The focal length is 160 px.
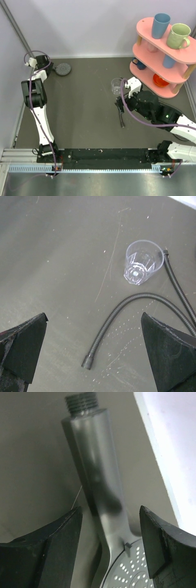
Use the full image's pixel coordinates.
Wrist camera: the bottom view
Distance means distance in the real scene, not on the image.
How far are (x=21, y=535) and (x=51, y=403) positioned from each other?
10.9 centimetres

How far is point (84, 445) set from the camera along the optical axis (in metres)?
0.104

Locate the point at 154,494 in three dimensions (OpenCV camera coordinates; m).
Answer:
(0.079, 0.007, 0.217)

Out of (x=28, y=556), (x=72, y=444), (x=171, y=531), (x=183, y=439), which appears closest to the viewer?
(x=28, y=556)

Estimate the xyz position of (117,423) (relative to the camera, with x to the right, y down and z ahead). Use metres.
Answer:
(0.020, -0.071, 0.169)

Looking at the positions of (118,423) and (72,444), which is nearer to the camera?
(72,444)

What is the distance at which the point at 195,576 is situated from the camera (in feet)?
0.179

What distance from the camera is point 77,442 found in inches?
4.06

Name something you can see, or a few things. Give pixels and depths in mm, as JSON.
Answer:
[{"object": "disc", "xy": [133, 567], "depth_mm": 168}]

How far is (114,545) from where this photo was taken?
151mm

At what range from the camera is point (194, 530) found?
288mm

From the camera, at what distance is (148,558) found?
4.50 inches

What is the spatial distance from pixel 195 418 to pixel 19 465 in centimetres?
19.0

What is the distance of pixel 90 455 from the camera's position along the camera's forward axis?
10.7cm

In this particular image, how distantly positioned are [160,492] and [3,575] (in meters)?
0.213

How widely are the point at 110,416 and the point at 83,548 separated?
0.137 meters

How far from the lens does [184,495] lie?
253 mm

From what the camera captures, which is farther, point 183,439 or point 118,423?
point 183,439
